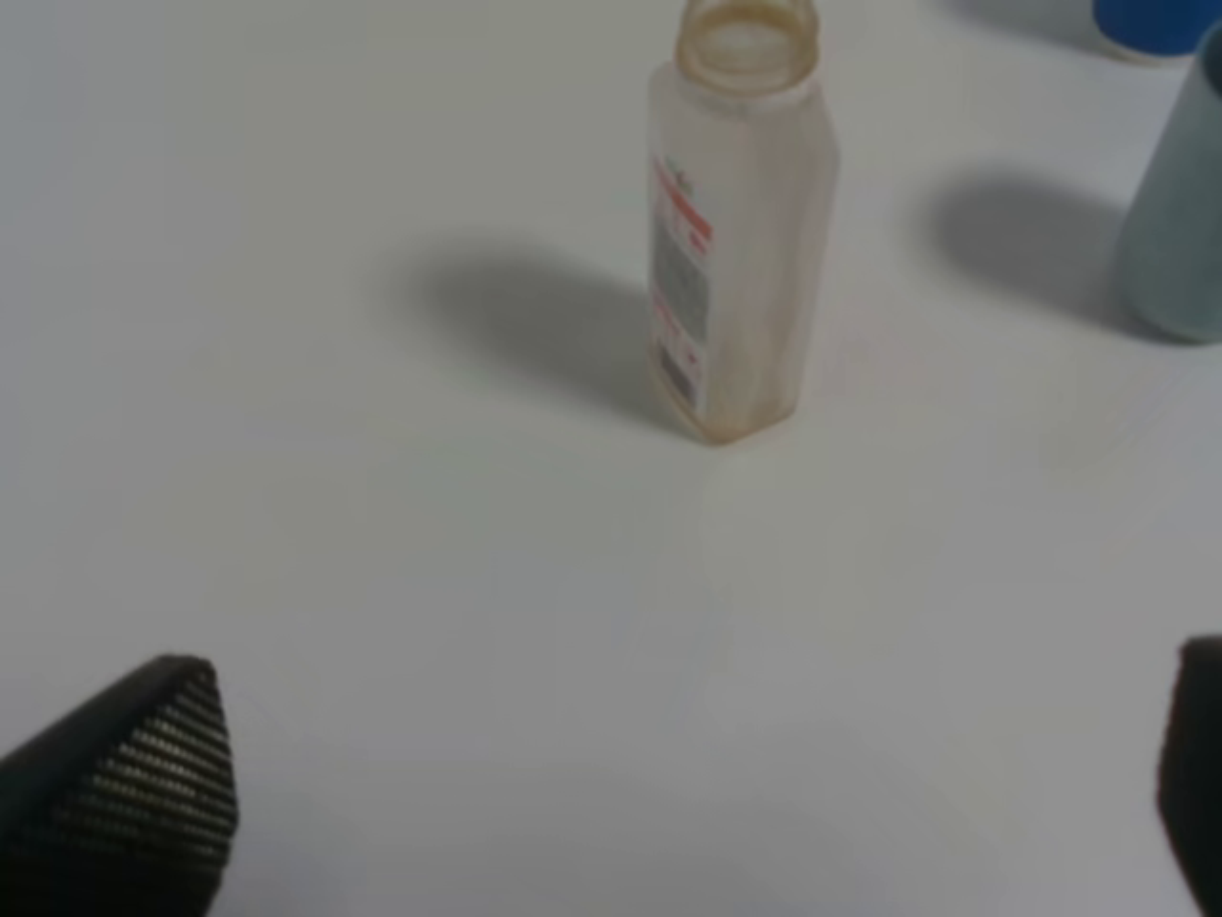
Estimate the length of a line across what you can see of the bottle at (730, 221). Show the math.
Real size ≈ 5.0 cm
Opposite edges: (650, 221), (829, 221)
Size in pixels = 829 - 650 = 179 px
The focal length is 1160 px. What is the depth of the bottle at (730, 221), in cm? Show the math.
Depth = focal length × real size / size in pixels = 1160 × 5.0 / 179 = 32.4 cm
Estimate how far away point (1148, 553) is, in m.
0.359
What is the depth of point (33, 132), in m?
0.506
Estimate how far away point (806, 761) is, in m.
0.319
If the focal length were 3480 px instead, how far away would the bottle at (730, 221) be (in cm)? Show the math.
Depth = focal length × real size / size in pixels = 3480 × 5.0 / 179 = 97.2 cm
